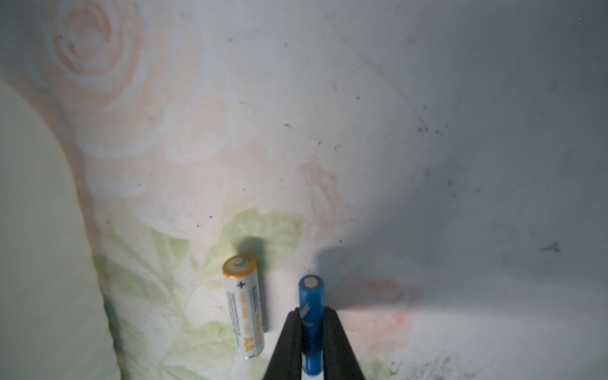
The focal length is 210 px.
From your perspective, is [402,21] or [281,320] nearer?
[402,21]

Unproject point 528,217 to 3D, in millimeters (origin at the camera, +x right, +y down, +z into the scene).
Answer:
(80, 7, 76)

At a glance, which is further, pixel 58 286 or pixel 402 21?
pixel 58 286

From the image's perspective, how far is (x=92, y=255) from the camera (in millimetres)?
114

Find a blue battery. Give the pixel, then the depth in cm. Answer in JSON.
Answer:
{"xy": [311, 293], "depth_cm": 8.4}

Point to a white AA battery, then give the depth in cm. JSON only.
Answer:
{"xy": [244, 306], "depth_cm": 9.4}

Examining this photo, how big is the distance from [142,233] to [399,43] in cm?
13.1

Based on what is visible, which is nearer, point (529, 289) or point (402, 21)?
point (402, 21)

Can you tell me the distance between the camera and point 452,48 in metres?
0.064

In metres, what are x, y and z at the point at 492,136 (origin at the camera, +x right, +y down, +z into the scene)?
(0.061, -0.018, 0.070)

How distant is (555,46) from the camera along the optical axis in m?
0.060

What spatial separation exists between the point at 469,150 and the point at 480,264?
4.4 cm

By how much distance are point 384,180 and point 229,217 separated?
0.217ft

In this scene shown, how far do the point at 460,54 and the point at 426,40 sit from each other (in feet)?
0.036

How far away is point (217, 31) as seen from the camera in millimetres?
71

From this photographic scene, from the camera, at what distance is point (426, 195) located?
0.259 feet

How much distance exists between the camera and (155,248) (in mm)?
106

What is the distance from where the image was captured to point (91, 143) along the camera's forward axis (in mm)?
92

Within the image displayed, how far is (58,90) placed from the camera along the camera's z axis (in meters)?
0.086
